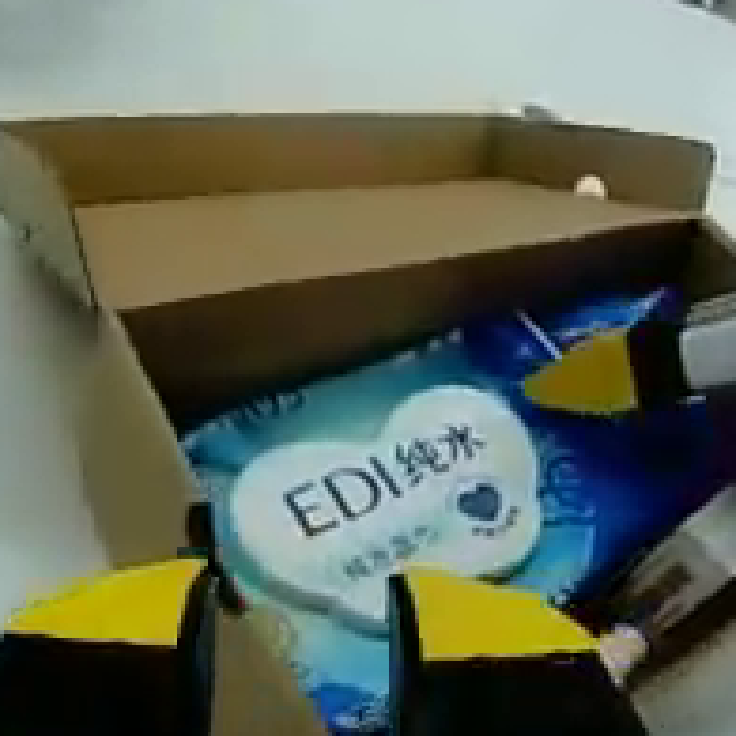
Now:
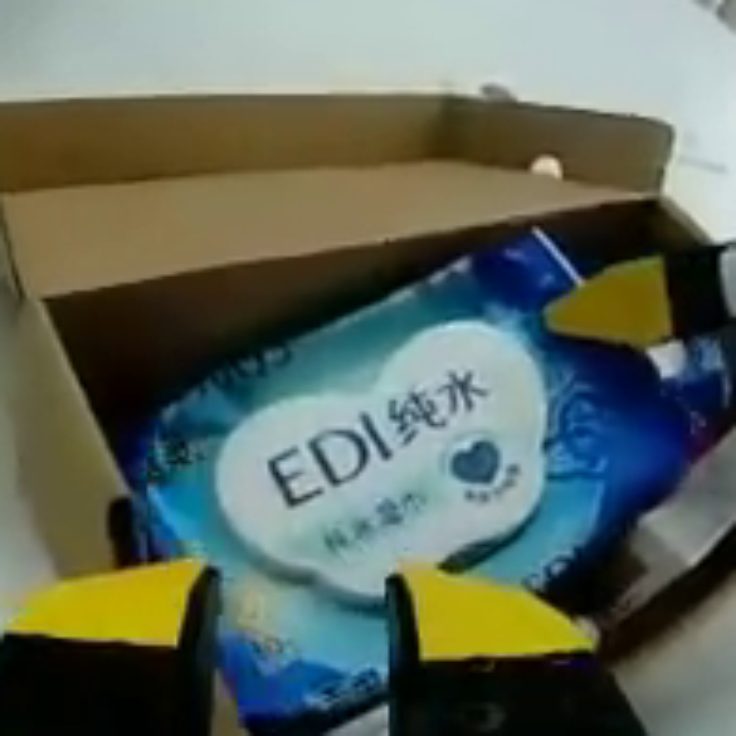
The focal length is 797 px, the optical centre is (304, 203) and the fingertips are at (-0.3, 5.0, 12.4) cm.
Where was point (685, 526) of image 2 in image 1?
[727, 536]
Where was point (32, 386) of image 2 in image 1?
[97, 402]
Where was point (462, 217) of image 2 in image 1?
[513, 236]
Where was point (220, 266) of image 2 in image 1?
[293, 281]
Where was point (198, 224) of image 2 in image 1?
[266, 239]
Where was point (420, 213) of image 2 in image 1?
[474, 231]
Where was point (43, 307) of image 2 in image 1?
[118, 320]
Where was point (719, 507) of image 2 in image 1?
out of view
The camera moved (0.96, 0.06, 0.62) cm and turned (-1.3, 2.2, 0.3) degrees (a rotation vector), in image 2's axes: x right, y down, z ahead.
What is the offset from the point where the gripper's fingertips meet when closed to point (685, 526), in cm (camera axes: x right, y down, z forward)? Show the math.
In image 1: (727, 536)
Lens distortion: too large to triangulate
Depth by eye ≈ 22.7 cm
Right of the camera ≈ 12.6 cm
Down from the camera ≈ 10.7 cm
From the fingertips = (right, down, depth) - fingertips = (12.6, 10.7, 22.7) - (-0.3, 5.0, 12.4) = (12.9, 5.7, 10.3) cm
Would closing now pinch that exact spot? no
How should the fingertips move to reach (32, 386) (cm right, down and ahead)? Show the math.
In image 1: (97, 402)
Lens distortion: too large to triangulate
Depth by eye ≈ 20.6 cm
Right of the camera ≈ -7.5 cm
Down from the camera ≈ 5.0 cm
From the fingertips = (right, down, depth) - fingertips = (-7.5, 5.0, 20.6) - (-0.3, 5.0, 12.4) = (-7.2, 0.0, 8.2) cm
Would closing now pinch that exact spot? no
